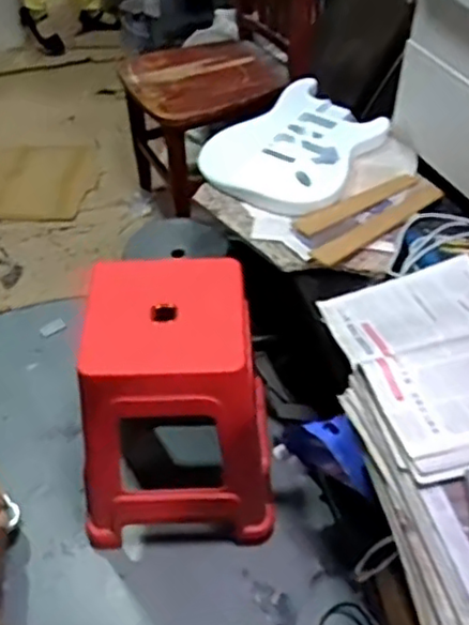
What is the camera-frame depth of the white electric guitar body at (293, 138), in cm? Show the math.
Opposite edges: (316, 80), (223, 193)
Real size across the view ≈ 31.2 cm
Apparent size = √((316 − 223)² + (193 − 80)²) = 146 px
Focal length ≈ 700 px
Depth = focal length × real size / apparent size = 700 × 31.2 / 146 = 149.6 cm
